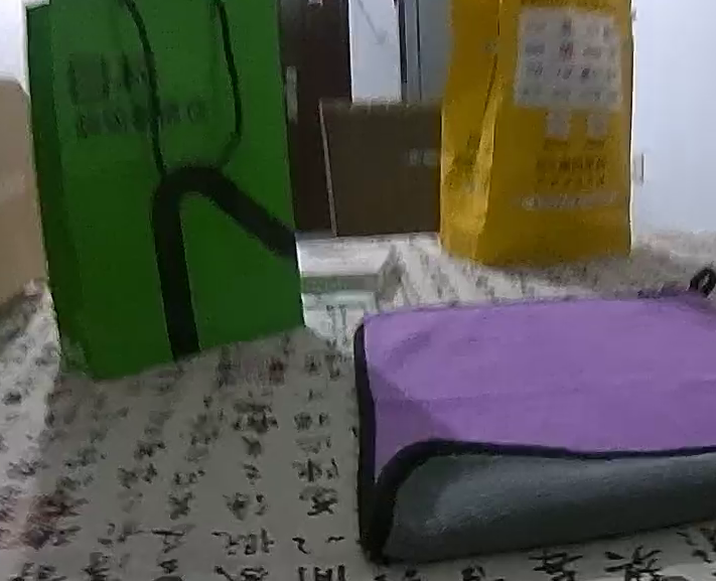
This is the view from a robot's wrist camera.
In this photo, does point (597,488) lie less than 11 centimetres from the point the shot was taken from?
no
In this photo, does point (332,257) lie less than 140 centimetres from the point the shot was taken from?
yes
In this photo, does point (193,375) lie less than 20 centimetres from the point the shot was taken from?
no
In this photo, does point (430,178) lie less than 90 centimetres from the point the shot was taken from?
no
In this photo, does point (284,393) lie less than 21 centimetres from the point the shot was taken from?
no
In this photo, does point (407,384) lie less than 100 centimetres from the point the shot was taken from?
yes
